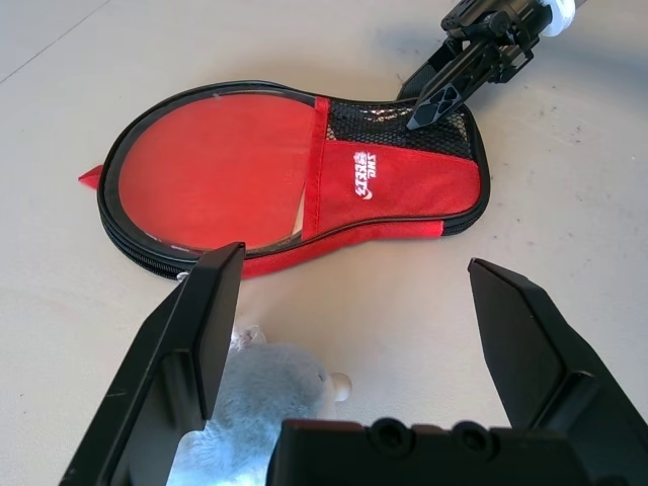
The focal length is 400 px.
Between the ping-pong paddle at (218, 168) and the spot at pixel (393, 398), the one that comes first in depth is the spot at pixel (393, 398).
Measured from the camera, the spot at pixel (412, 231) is 10 inches away.
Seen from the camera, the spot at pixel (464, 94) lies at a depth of 11 inches.
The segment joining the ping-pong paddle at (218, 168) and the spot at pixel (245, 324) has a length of 5 inches.
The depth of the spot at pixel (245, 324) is 10 inches.
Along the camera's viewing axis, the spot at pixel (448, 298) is 10 inches out.
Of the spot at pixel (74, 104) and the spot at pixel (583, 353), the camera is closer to the spot at pixel (583, 353).
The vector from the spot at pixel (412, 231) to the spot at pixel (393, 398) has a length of 4 inches.
